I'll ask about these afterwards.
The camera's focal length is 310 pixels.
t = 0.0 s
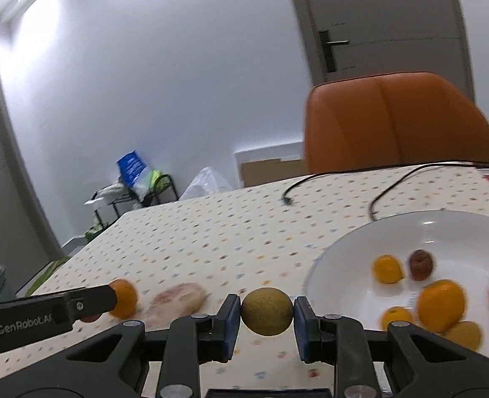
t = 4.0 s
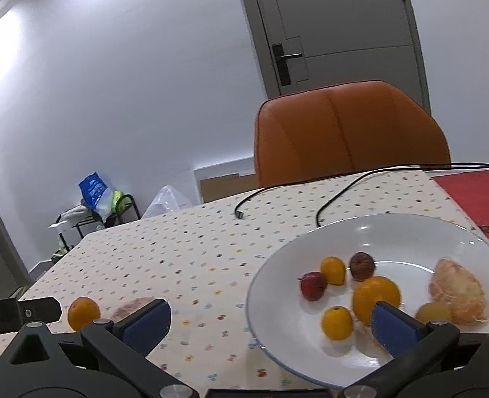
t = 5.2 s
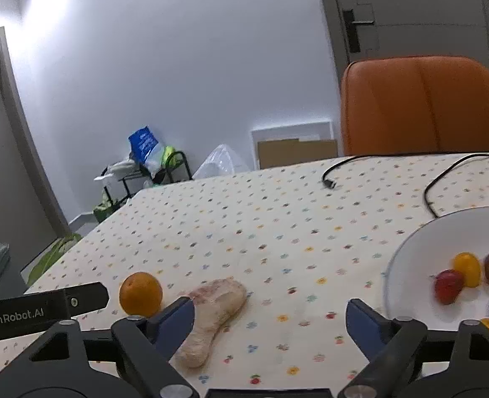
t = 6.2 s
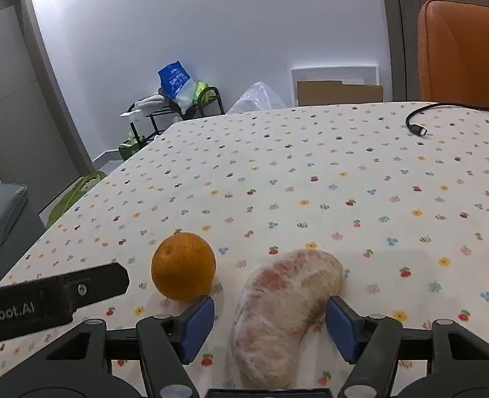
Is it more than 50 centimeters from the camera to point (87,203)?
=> no
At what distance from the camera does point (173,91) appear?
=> around 170.1 centimeters
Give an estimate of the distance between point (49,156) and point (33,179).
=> around 23.8 centimeters
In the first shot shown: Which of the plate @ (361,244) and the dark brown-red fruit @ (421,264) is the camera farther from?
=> the plate
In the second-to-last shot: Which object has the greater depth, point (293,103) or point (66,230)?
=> point (66,230)
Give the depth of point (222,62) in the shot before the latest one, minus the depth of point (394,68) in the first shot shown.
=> 25.6 centimeters
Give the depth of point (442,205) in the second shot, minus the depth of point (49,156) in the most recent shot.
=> -195.0 centimeters
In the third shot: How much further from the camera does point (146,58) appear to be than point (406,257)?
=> around 157.7 centimeters
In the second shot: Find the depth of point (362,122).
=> around 68.5 centimeters
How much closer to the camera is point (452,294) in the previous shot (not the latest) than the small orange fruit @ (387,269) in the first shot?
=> 6.4 centimeters
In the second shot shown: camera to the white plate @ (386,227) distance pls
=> around 29.0 centimeters
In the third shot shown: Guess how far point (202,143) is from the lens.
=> around 191.0 centimeters
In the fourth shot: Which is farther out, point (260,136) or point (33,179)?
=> point (33,179)
